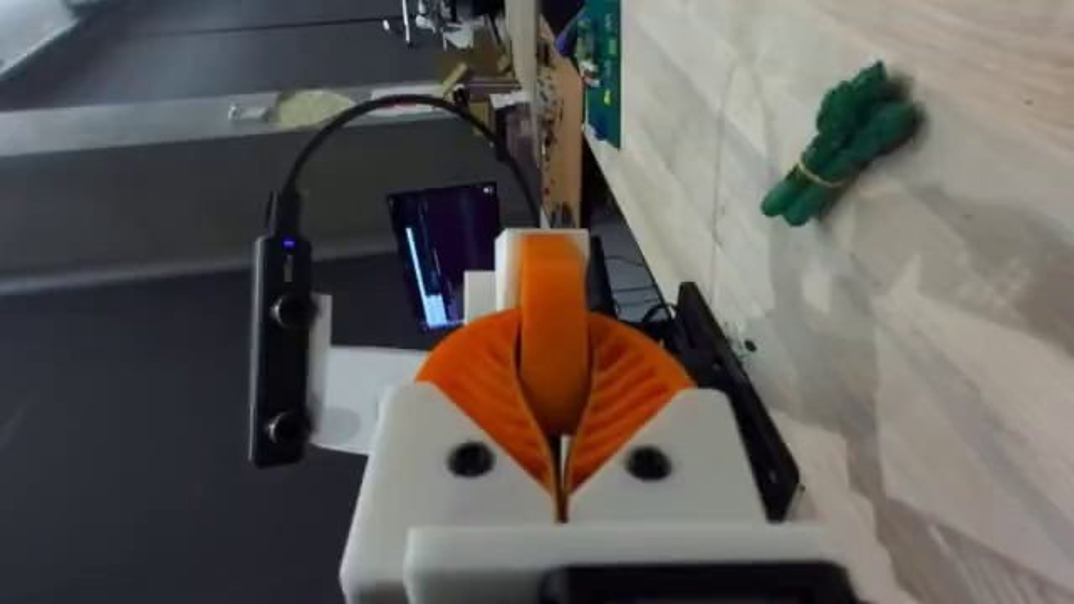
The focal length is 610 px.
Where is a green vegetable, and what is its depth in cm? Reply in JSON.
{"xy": [839, 141], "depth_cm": 26.6}
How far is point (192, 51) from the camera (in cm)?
451.9
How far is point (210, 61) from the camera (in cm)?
436.2
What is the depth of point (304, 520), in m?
2.295
